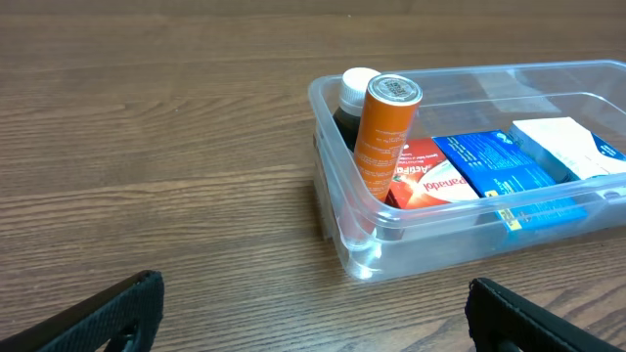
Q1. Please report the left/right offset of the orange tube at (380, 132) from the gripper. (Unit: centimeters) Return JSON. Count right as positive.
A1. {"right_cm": 3.5}

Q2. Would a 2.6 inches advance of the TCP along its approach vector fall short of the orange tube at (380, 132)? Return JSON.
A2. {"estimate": true}

